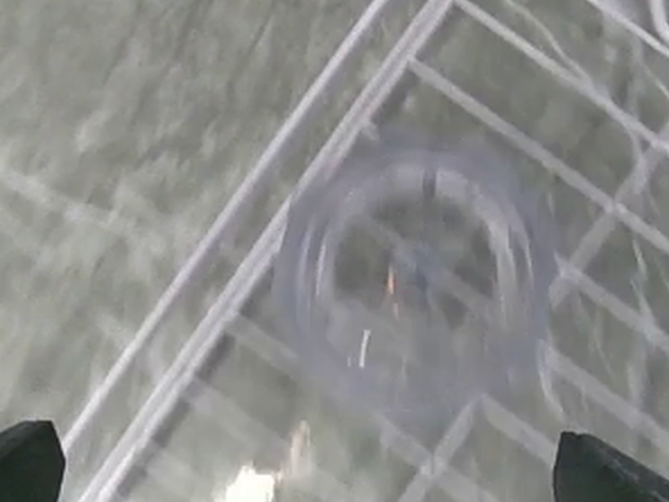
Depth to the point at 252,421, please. 33.6 cm.
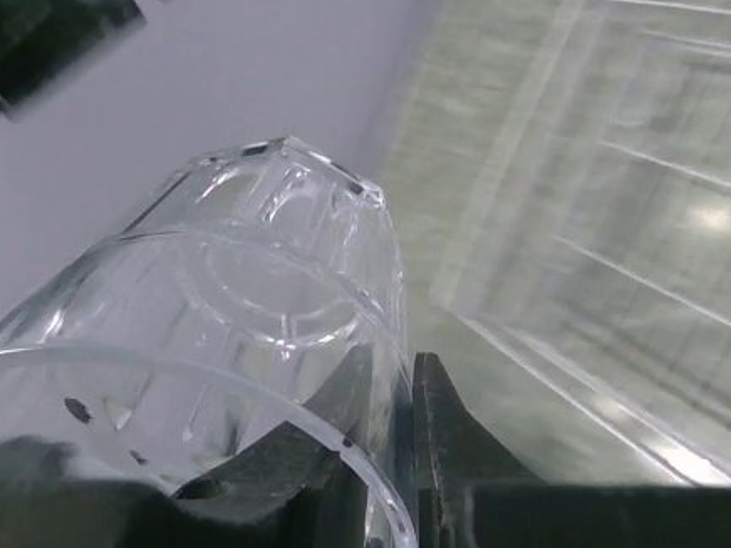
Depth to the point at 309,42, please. 78.6 cm.
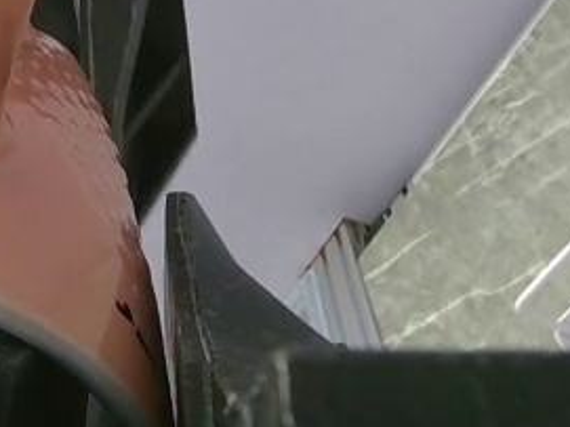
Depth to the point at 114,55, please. 18.6 cm.
